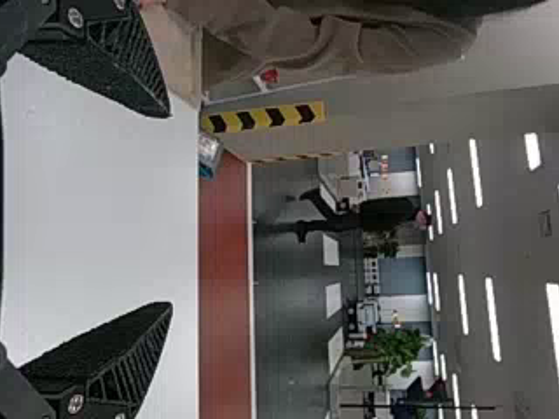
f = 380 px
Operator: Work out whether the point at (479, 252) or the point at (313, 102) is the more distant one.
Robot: the point at (479, 252)
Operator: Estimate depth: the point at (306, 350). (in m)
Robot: 4.81 meters
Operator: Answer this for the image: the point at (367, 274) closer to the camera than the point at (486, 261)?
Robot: no
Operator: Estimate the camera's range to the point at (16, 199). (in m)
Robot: 0.34 meters
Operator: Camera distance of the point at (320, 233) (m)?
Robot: 6.47 meters
